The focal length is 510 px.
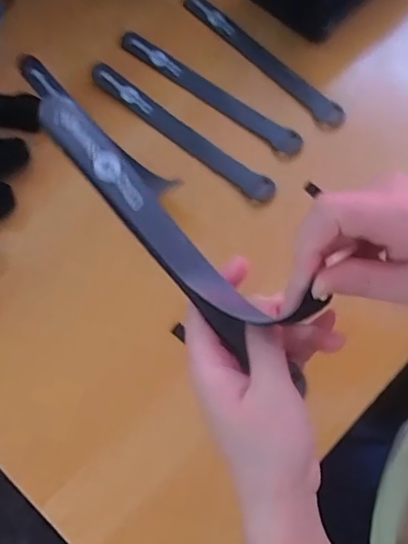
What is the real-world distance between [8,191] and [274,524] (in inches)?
14.11

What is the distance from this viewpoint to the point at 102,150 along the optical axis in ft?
0.91

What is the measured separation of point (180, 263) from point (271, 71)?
29.3 cm

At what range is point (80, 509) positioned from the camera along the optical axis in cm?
35.7

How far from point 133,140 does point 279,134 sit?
130 mm

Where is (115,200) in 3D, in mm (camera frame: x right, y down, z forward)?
(-42, -35, 278)

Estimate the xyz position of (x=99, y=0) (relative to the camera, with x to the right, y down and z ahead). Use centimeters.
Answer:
(-9.8, -27.3, 58.2)

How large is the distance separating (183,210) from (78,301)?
116 millimetres

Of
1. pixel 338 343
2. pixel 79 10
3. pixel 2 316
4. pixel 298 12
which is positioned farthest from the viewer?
pixel 79 10

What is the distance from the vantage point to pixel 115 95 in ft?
1.65

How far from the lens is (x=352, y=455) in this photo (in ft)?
1.38

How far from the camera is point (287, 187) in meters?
0.44

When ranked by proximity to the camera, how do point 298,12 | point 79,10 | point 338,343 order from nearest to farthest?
1. point 338,343
2. point 298,12
3. point 79,10

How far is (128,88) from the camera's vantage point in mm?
498

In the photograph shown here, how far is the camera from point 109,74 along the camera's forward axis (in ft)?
1.67

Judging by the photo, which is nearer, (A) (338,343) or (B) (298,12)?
(A) (338,343)

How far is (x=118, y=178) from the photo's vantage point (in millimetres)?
277

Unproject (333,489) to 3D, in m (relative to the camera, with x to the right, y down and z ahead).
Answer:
(0.111, 0.185, 0.407)

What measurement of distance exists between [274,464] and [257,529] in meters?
0.03

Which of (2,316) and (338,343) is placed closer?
(338,343)

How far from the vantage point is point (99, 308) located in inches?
16.70

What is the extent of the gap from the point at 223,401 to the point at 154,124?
1.009 ft
